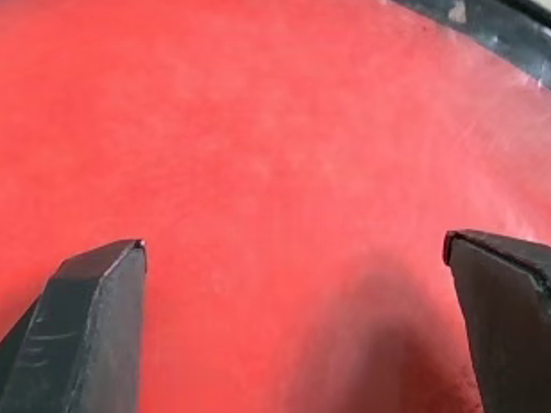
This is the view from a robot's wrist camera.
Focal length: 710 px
Is pixel (181, 118) at less than 80 millimetres from the camera?
Answer:
nope
Can you tell how far pixel (203, 163) is from the camera? [millimeters]
Answer:
around 138 millimetres
What distance separates pixel (43, 192) from the camera? [millimeters]
Answer:
around 122 millimetres
